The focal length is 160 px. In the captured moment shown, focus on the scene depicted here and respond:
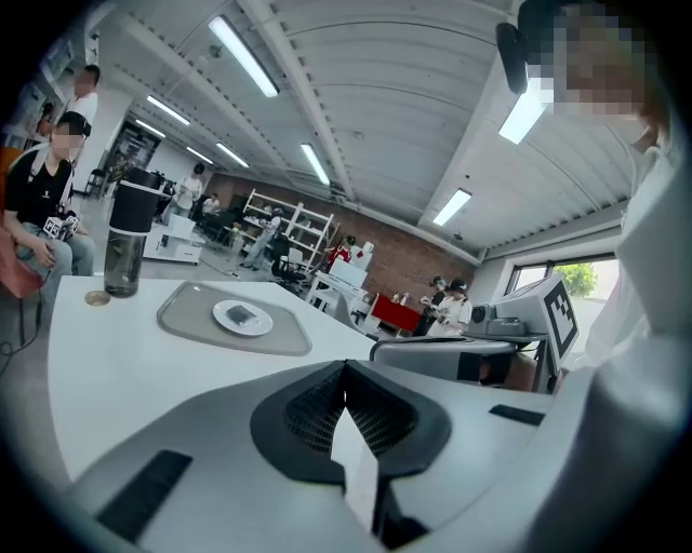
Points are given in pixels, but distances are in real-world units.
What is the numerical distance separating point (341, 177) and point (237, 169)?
4060 mm

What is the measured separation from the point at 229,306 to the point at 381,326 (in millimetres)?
3623

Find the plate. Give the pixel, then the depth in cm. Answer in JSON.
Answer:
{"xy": [225, 315], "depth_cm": 34.4}

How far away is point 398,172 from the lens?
2529 millimetres

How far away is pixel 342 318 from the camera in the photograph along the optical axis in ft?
4.128

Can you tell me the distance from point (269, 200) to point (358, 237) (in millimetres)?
2948

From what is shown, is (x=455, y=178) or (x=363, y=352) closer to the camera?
(x=363, y=352)

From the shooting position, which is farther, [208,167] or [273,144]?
[208,167]

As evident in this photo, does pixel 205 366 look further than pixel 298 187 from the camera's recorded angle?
No

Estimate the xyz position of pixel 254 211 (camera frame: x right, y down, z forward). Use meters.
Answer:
(-2.786, -2.079, 4.525)

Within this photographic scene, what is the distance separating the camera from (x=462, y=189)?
5.552ft

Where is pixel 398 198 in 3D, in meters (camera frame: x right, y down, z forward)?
(1.201, -1.774, 3.334)

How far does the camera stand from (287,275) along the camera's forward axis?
9.330 ft

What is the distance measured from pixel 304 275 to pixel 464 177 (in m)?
3.144

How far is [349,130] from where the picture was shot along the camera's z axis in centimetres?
200.1

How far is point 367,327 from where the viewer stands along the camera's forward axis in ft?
11.302

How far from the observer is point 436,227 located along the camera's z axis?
3.566 metres

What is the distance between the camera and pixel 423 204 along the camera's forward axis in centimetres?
308.6
